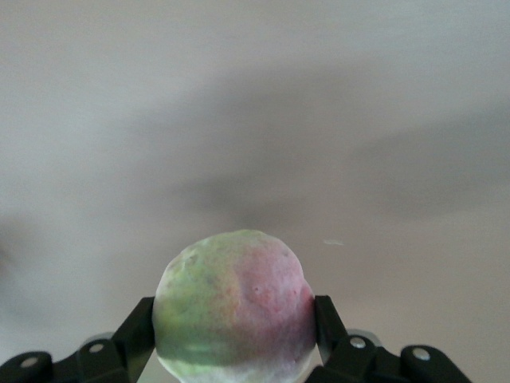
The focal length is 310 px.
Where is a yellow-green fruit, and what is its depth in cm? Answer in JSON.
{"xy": [233, 311], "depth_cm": 11.1}
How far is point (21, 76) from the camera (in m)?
0.33
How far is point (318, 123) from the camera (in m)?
0.27
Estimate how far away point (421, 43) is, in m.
0.23
